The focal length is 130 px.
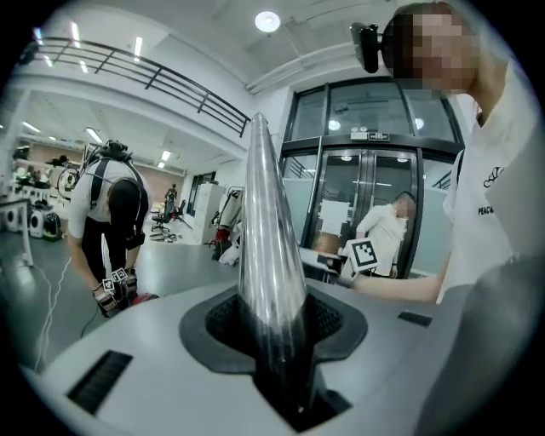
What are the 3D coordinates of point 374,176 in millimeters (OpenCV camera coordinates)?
(1640, -625, 1691)

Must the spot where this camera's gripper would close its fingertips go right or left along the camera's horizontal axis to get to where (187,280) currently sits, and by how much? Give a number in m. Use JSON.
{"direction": "left", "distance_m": 1.176}

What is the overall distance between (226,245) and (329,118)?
3.500 m

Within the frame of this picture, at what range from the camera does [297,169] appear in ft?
8.920

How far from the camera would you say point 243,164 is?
3.226 metres

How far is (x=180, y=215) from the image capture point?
619.7 centimetres

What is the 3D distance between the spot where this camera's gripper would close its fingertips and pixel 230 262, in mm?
2504

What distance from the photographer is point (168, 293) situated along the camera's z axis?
3.698 feet

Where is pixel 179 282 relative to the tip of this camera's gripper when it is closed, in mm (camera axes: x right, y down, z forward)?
(-1245, 843, 1291)

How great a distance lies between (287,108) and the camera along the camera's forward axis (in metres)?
2.727

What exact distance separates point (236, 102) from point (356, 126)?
10.504 feet

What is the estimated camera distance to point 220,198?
11.469 feet

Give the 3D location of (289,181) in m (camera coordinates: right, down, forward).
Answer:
(0.386, -0.745, 2.750)

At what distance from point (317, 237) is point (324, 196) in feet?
2.451

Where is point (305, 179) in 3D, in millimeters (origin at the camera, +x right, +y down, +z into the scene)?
(684, -741, 2508)

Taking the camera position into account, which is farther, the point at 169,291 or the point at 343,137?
the point at 343,137

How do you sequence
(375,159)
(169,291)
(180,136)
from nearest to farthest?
1. (169,291)
2. (375,159)
3. (180,136)

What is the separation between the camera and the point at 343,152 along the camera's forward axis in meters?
2.026

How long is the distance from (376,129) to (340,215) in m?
1.806

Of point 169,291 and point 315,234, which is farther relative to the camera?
point 315,234

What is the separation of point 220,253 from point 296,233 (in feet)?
5.074

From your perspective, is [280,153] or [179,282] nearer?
[179,282]

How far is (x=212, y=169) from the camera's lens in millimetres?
4807

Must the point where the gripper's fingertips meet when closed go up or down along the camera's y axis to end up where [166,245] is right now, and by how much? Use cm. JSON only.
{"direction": "down", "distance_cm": 62.6}

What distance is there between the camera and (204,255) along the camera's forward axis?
96.55 inches

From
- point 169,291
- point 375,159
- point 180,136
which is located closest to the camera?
point 169,291

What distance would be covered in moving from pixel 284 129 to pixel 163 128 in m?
2.750
